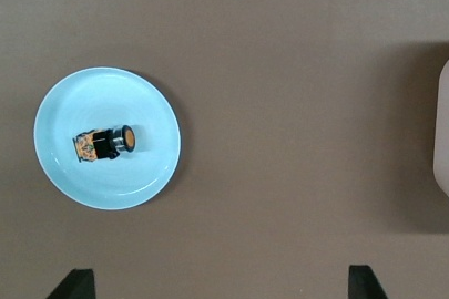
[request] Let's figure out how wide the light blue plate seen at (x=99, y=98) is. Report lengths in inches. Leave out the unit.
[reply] 7.3
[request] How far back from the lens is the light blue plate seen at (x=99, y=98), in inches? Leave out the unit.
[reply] 21.6
